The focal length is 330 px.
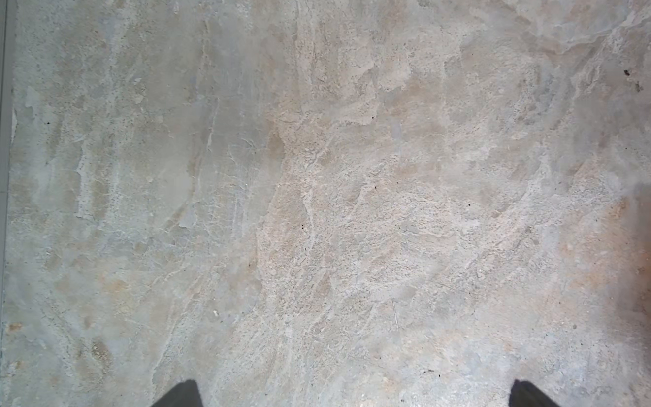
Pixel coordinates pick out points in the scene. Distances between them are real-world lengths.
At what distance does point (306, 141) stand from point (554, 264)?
254 millimetres

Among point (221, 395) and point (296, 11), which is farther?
point (296, 11)

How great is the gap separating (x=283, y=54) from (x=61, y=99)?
0.611ft

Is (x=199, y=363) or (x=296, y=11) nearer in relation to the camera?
(x=199, y=363)

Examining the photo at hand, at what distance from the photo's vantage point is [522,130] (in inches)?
11.73

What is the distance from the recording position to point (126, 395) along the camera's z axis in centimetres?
28.5

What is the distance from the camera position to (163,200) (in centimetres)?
29.5

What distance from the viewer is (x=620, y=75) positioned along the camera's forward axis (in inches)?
11.88

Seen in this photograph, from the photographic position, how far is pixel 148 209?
0.29m

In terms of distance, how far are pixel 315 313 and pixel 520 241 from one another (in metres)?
0.20

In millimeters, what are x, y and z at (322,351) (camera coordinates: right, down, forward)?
(-1, 118, 286)

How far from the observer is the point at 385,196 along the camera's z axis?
294 mm

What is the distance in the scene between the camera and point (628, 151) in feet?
0.97

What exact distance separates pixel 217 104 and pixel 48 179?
146 millimetres

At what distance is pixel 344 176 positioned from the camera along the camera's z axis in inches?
11.64

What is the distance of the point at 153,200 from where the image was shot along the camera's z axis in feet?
0.97

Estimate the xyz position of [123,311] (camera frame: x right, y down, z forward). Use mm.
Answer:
(-161, 82, 289)

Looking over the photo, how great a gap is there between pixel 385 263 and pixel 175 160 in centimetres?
19.8

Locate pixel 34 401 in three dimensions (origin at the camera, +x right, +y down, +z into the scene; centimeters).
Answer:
(-22.4, 14.3, 28.5)

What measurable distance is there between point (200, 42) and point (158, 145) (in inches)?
3.65
